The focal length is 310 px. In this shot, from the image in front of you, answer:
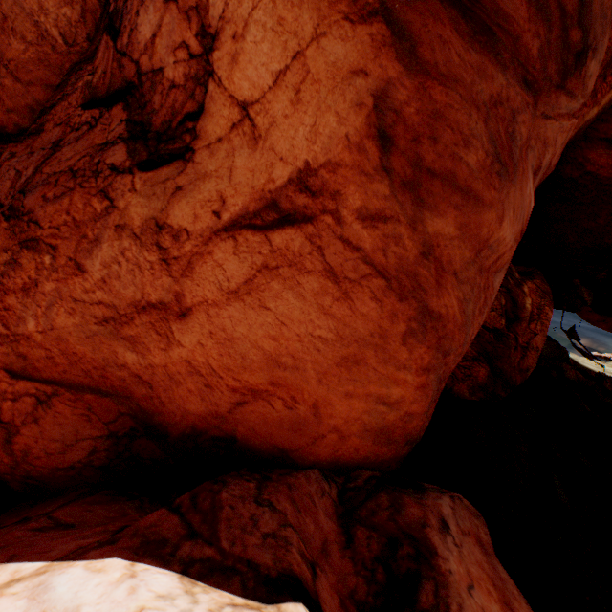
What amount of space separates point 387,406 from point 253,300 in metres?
4.21

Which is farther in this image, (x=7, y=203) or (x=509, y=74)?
(x=7, y=203)

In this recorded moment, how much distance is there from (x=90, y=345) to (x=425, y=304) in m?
7.94

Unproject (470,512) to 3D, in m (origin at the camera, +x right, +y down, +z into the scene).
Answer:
(4.28, 5.35, 7.94)

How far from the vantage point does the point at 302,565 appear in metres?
4.83

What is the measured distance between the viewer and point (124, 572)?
12.7 ft

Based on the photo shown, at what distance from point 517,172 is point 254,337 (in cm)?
776

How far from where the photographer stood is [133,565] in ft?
13.4

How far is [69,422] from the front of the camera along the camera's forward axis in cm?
761

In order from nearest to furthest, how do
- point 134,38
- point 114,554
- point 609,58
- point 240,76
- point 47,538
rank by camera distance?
point 114,554 → point 47,538 → point 240,76 → point 134,38 → point 609,58

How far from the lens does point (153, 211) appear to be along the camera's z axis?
694cm

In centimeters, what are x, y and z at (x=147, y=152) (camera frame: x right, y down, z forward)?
(-390, -379, 755)

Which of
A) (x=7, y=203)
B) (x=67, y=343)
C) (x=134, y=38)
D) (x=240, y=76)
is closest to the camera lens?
(x=240, y=76)

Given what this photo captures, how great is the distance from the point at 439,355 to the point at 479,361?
7325 millimetres

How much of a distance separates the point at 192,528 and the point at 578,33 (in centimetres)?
1428

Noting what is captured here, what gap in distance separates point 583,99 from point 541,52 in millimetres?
2882

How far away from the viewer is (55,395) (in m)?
7.38

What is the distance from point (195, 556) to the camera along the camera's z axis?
4.52m

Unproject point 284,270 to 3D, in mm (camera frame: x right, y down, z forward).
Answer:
(-474, -790, 6738)

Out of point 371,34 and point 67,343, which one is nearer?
point 371,34

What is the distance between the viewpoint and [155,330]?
23.5ft

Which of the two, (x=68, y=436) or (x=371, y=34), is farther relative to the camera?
(x=68, y=436)

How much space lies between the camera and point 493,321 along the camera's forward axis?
45.3 feet
